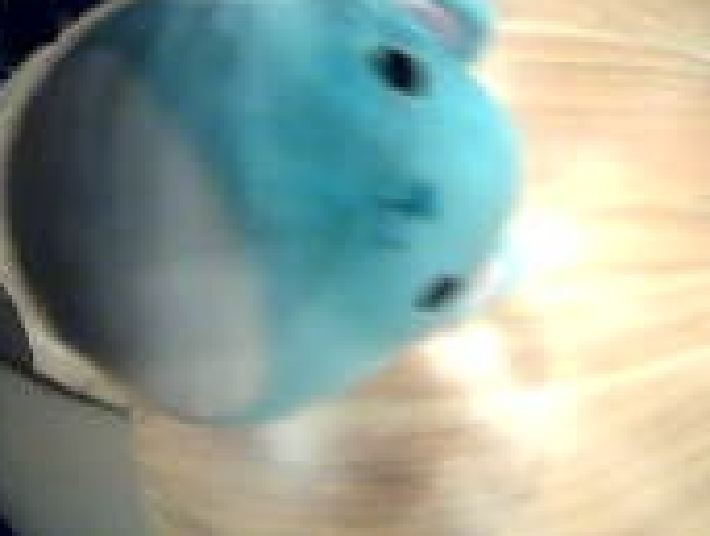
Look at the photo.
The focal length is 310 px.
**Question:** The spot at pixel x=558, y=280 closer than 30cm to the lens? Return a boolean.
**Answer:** True

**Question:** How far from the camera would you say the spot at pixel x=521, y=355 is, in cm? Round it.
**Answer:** About 11cm.

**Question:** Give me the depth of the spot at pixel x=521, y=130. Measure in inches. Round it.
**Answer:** About 4in from the camera.

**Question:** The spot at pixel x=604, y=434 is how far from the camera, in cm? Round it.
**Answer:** About 10cm.

